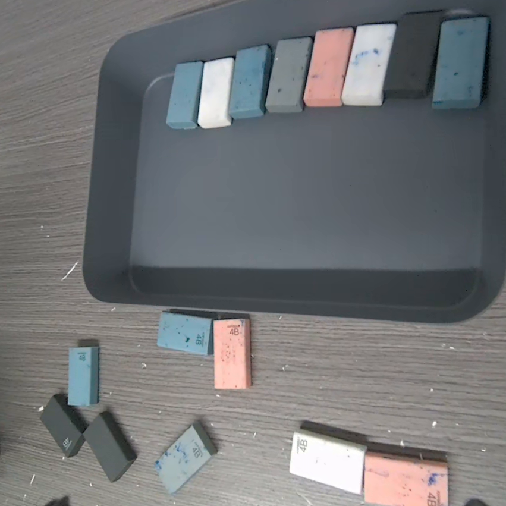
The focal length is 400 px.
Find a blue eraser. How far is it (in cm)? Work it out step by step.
Position in the image: (461, 63)
Edge pixels: (456, 108), (465, 18)
Apparent span = √((465 − 456)² + (108 − 18)²) = 90 px
Physical span ≈ 4.8 cm
Depth = focal length × physical span ÷ apparent span = 400 × 4.8 ÷ 90 = 21.3 cm
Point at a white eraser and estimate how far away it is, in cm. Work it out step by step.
Position in the image: (326, 459)
Edge pixels: (291, 453), (363, 470)
Apparent span = √((363 − 291)² + (470 − 453)²) = 74 px
Physical span ≈ 4.5 cm
Depth = focal length × physical span ÷ apparent span = 400 × 4.5 ÷ 74 = 24.3 cm
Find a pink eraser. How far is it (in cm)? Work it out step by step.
Position in the image: (334, 41)
Edge pixels: (321, 105), (335, 28)
Apparent span = √((335 − 321)² + (105 − 28)²) = 78 px
Physical span ≈ 4.8 cm
Depth = focal length × physical span ÷ apparent span = 400 × 4.8 ÷ 78 = 24.6 cm
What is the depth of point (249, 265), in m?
0.28
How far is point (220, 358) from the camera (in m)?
0.28
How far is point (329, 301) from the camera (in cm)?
25.8
